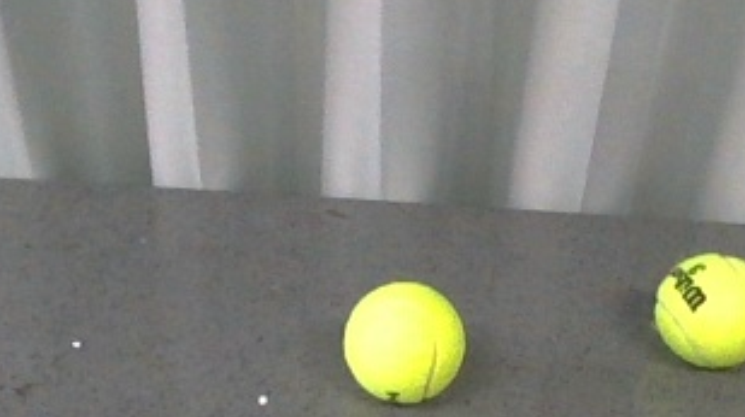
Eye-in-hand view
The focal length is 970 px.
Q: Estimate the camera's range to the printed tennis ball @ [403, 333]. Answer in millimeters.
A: Around 514 millimeters.
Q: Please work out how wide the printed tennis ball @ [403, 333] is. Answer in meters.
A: Best guess: 0.066 meters.
